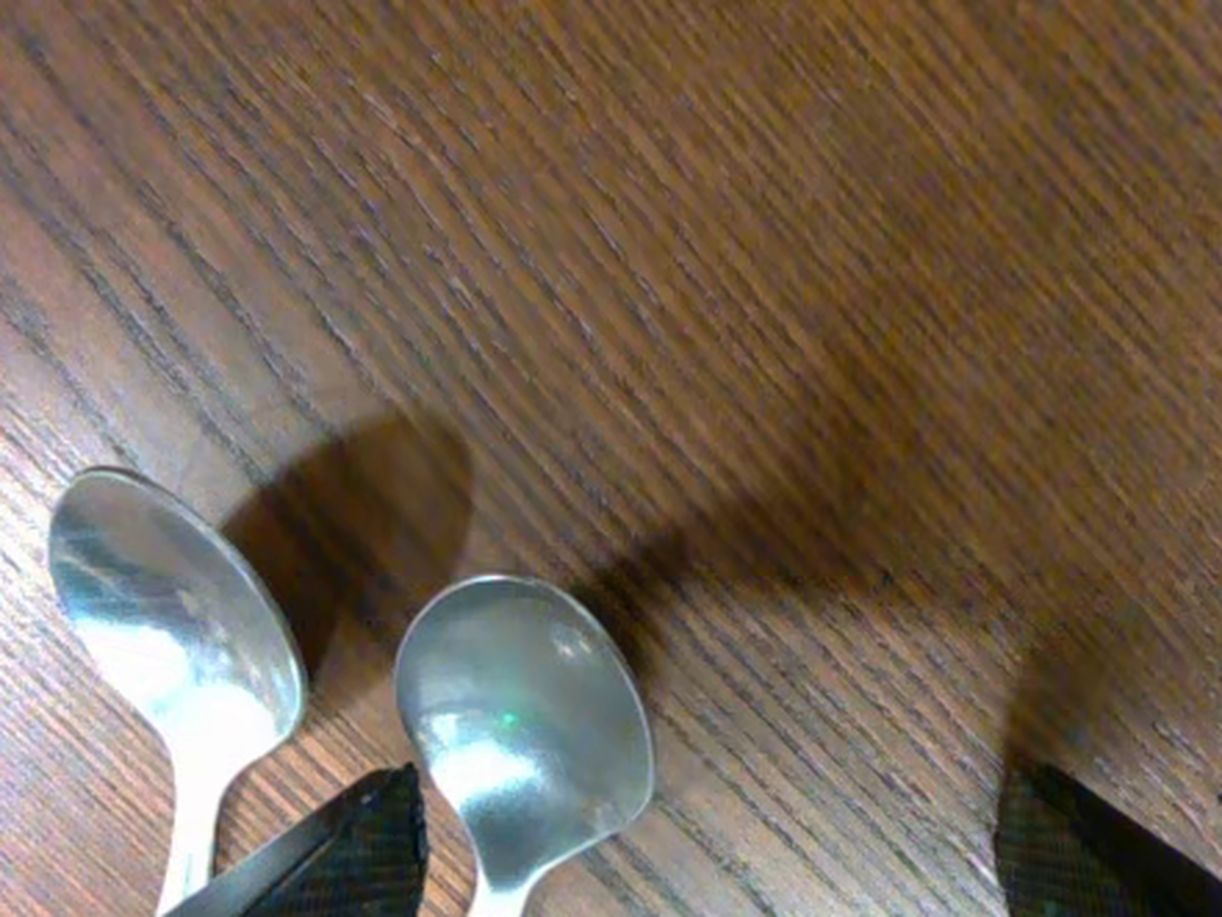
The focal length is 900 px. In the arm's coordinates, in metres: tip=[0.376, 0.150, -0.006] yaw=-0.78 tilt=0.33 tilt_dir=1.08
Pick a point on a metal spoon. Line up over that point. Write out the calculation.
Metal spoon: at (514, 691)
Going straight down, the gripper lands at: (715, 794)
Offset right in the picture: about -0.020 m
Offset up in the picture: about 0.014 m
Picture right, in the arm's axes = (cos(yaw), sin(yaw)) = (cos(-0.78), sin(-0.78)) = (0.711, -0.703)
Picture up, in the arm's axes = (-sin(yaw), cos(yaw)) = (0.703, 0.711)
Move = offset right * picture right + offset up * picture up = -0.020 * (0.711, -0.703) + 0.014 * (0.703, 0.711) = (-0.004, 0.024) m
Target = tip + move = (0.376, 0.150) + (-0.004, 0.024) = (0.372, 0.174) m
Length of the move = sqrt((-0.004)^2 + 0.024^2) = 0.024 m
Already lined up (within 0.02 m)? 0.024 >= 0.02, so no
